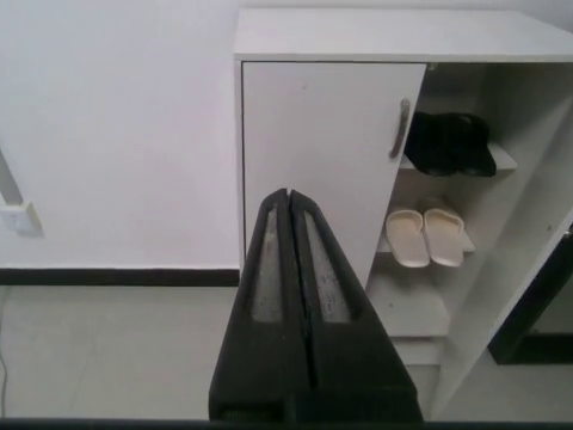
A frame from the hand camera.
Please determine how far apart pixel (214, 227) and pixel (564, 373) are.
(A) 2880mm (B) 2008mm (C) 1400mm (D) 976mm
D
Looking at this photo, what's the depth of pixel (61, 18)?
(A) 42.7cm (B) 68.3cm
B
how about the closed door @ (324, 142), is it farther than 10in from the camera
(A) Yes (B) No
A
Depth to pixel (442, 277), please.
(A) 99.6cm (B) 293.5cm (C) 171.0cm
A
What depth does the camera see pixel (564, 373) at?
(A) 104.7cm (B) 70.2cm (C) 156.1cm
A
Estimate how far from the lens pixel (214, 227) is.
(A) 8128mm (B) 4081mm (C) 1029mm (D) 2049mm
C
